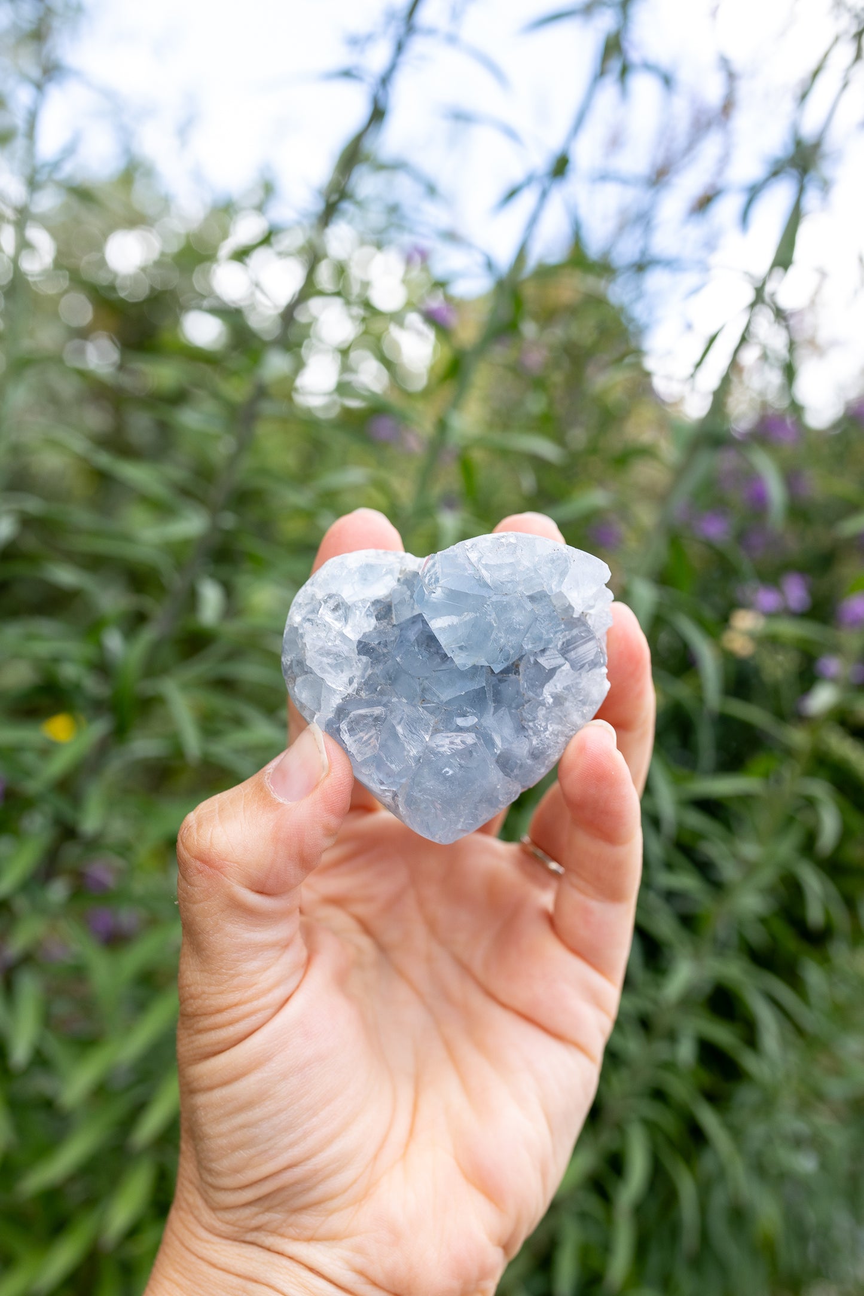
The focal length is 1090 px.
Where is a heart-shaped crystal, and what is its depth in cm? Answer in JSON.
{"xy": [451, 670], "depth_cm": 21.9}
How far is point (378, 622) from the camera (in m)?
0.220
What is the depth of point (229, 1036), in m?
0.205
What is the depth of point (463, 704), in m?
0.222
